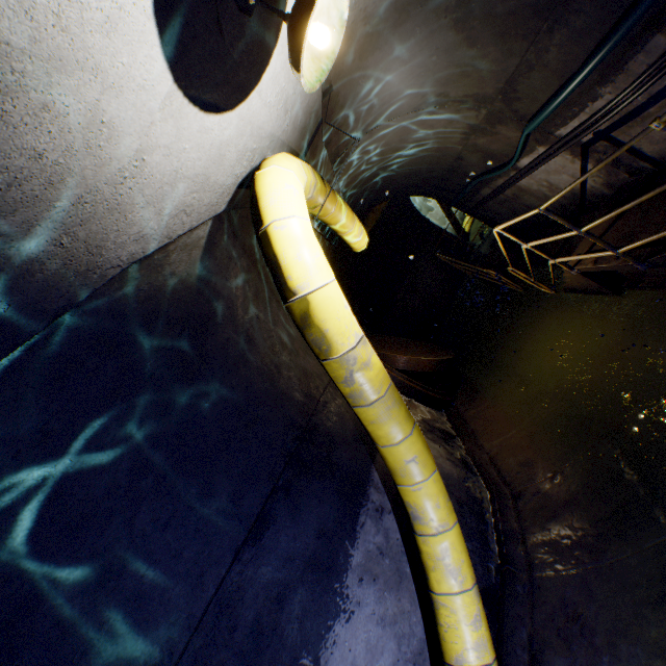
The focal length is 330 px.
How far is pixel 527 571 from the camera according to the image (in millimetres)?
3479

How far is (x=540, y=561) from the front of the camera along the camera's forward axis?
3455 mm

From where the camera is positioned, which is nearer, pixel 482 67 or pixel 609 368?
pixel 482 67

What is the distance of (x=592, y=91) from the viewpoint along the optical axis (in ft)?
12.0

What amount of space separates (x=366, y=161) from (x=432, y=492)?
5521mm

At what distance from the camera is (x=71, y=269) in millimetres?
1676

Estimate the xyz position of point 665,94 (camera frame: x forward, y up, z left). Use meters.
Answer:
(3.34, 2.39, -3.33)

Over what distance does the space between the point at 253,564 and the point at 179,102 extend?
3.35 meters

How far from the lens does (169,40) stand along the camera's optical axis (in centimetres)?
150

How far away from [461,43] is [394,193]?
5.75m

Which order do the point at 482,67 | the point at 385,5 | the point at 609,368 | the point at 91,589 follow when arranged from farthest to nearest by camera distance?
the point at 609,368, the point at 482,67, the point at 385,5, the point at 91,589

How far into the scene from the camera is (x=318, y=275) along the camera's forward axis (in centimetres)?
231

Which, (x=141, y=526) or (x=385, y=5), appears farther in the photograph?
(x=385, y=5)

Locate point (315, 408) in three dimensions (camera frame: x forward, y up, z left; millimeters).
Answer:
(3965, -898, 204)

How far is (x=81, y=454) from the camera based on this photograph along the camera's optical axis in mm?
2189

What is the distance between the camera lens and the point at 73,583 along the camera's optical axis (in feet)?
7.09

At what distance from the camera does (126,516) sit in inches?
95.0

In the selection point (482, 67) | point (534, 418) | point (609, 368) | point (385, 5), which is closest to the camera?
point (385, 5)

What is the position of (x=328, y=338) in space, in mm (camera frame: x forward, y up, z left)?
(2367, -41, 33)

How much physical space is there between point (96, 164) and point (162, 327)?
1.32 m

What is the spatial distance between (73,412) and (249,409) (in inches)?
56.9

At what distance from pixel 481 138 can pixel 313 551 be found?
6358 millimetres

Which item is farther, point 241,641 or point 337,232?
point 337,232
